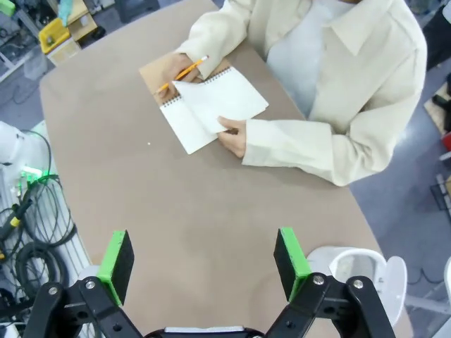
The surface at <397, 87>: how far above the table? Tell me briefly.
Its height is 21.9 cm.
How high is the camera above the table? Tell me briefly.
It's 53.5 cm up.
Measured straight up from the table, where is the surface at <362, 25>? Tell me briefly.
It's 26.0 cm up.
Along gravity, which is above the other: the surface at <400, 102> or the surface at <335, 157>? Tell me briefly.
The surface at <400, 102> is higher.
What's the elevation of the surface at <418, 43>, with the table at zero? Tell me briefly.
Its height is 29.1 cm.
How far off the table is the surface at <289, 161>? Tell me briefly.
It's 5.7 cm up.
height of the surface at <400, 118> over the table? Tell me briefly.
It's 17.8 cm up.
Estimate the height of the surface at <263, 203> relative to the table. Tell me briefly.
Its height is 0.0 cm.
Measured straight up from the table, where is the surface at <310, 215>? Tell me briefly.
Its height is 0.0 cm.
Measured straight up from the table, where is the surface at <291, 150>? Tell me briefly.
Its height is 7.5 cm.
